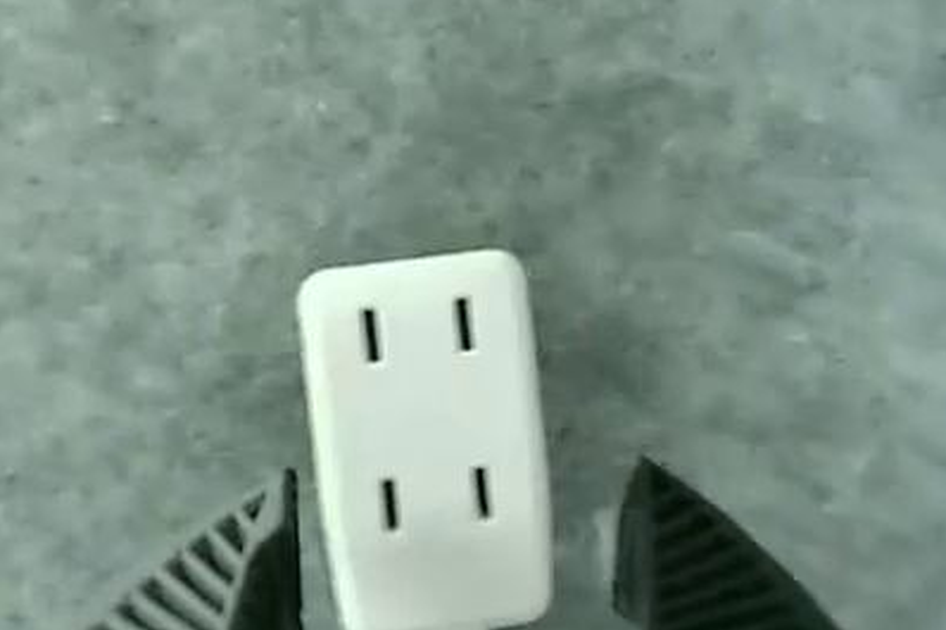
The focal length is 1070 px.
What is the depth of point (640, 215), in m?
0.160
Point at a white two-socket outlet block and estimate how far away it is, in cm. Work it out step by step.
Pixel: (421, 379)
Endpoints: (319, 481), (544, 455)
Span in the image = √((544 - 319)² + (481 - 455)²) = 226 px
Actual span ≈ 2.9 cm
Distance = focal length × actual span / span in the image = 1070 × 2.9 / 226 = 13.7 cm
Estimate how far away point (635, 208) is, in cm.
16.0
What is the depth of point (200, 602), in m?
0.101
